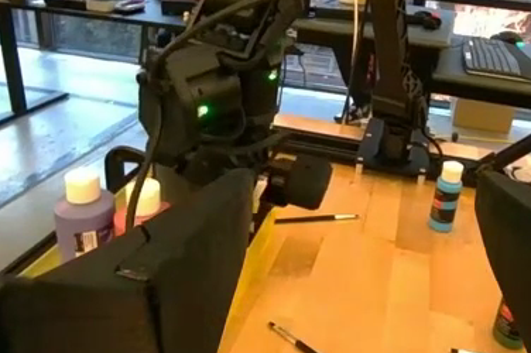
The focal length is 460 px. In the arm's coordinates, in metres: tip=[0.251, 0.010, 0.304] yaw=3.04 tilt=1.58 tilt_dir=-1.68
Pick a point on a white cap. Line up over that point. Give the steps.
White cap: pixel (82, 178)
Spot straight below the gripper: below the image
Offset right in the image: about -0.196 m
Offset up in the image: about 0.250 m
Image right, in the arm's axes = (cos(yaw), sin(yaw)) = (cos(3.04), sin(3.04)) = (-0.995, 0.101)
Image up, in the arm's axes = (-sin(yaw), cos(yaw)) = (-0.101, -0.995)
Move = offset right * image right + offset up * image up = -0.196 * (-0.995, 0.101) + 0.250 * (-0.101, -0.995) = (0.170, -0.269) m
Goal = tip + move = (0.251, 0.010) + (0.170, -0.269) = (0.421, -0.259) m
Distance to move = sqrt(0.170^2 + (-0.269)^2) = 0.318 m
Lined up before the move (within 0.02 m)? 0.318 >= 0.02, so no
